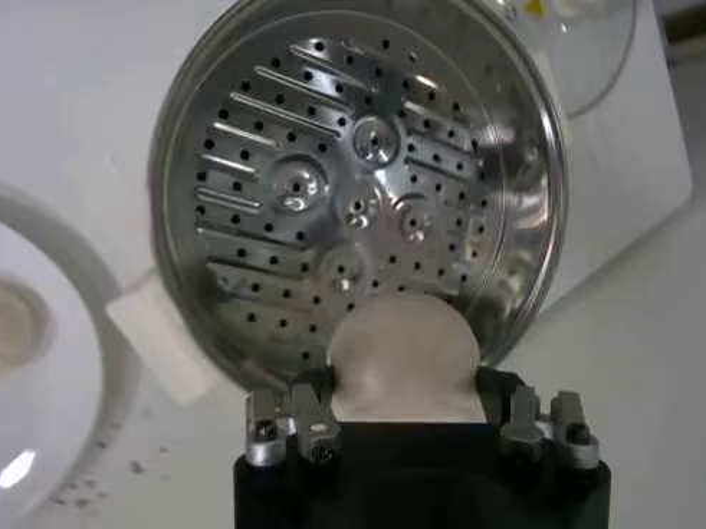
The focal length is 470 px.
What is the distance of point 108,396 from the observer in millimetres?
473

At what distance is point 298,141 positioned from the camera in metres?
0.352

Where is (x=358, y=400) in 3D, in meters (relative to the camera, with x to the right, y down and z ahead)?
(0.003, 0.062, 0.215)

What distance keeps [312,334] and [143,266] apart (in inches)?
7.74

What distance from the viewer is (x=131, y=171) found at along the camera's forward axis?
45.2 centimetres

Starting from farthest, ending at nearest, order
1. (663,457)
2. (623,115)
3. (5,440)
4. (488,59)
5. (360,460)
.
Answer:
(623,115) > (5,440) > (663,457) > (488,59) > (360,460)

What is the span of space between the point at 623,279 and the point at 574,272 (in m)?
0.070

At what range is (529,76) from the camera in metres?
0.334

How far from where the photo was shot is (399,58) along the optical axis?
0.369 m

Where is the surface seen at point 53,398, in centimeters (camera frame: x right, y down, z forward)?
(-27.5, 12.4, 44.9)

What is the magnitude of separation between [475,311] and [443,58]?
213mm

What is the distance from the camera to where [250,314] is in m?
0.367

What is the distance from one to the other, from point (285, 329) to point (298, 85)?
184 mm

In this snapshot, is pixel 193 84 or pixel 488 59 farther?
pixel 488 59

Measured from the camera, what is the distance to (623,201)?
68.2cm

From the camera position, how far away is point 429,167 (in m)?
0.393

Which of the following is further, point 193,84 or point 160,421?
point 160,421

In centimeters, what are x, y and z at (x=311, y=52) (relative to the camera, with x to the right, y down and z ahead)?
(-3.0, -15.4, 34.5)

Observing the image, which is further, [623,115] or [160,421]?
[623,115]

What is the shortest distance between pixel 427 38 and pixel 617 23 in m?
0.433

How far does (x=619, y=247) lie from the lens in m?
0.692

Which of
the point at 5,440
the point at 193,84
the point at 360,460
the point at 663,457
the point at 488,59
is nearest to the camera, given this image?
the point at 360,460

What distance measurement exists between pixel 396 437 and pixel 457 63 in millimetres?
325
